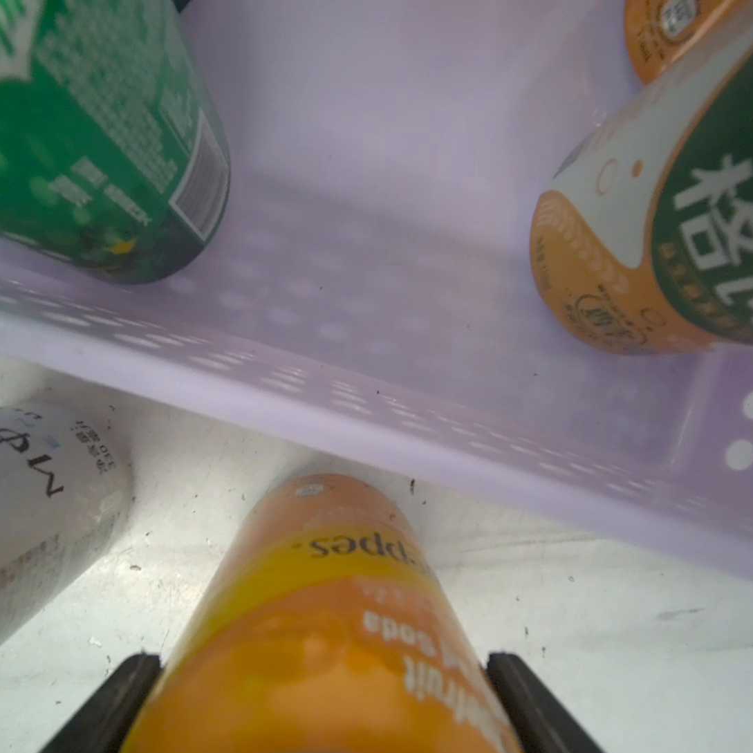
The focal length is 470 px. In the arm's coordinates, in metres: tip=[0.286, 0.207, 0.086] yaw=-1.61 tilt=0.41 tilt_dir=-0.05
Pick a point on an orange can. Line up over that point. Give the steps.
Orange can: pixel (323, 646)
Spot straight below the gripper: (326, 554)
Offset right in the image ≈ -0.001 m
Offset up in the image ≈ 0.022 m (measured parallel to the ground, though from here the point appears below the landing spot)
Image right, in the arm's axes = (cos(yaw), sin(yaw)) = (cos(-1.61), sin(-1.61)) = (-0.039, -0.999)
Image up, in the arm's axes = (-sin(yaw), cos(yaw)) = (0.999, -0.039)
Move = offset right × image right + offset up × image up = -0.001 × (-0.039, -0.999) + 0.022 × (0.999, -0.039) = (0.022, 0.000) m
Goal = tip + move = (0.286, 0.207) + (0.022, 0.000) = (0.308, 0.207) m
Distance to move = √(0.022² + 0.000²) = 0.022 m
Lined up already (within 0.02 m)? 0.022 ≥ 0.02, so no
